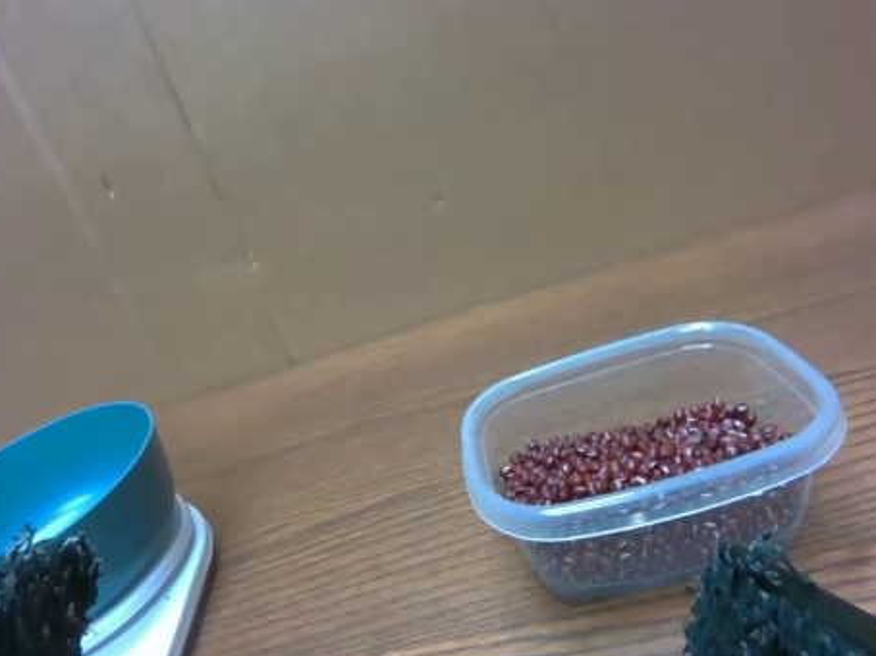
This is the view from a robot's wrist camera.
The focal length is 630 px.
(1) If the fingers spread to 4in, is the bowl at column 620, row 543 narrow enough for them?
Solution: No
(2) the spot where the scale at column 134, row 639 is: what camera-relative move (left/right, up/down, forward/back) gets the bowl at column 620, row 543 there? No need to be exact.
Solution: 9in left / 3in down / 3in forward
